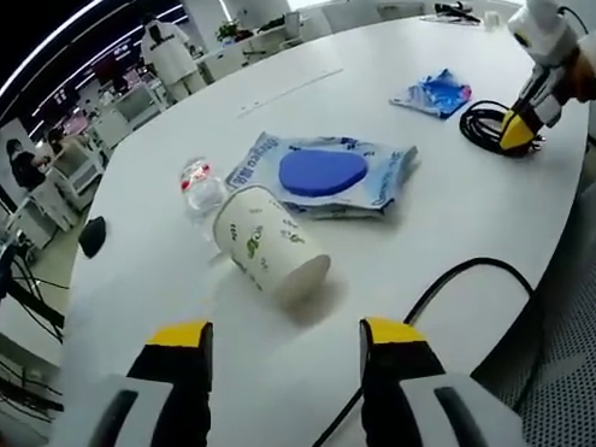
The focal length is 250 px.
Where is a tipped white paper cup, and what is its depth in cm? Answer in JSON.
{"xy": [269, 247], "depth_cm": 17.2}
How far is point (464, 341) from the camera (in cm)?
12.8
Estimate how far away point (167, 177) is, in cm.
44.7
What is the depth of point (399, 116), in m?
0.338
